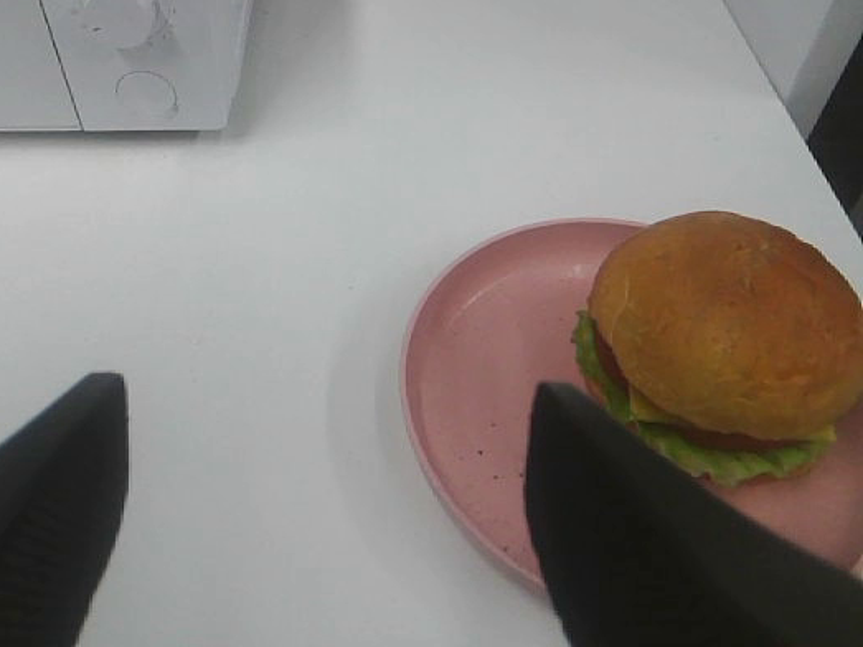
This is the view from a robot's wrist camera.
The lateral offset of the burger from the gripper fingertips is 15 cm to the right.
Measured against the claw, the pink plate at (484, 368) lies right.
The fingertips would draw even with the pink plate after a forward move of 25 cm.
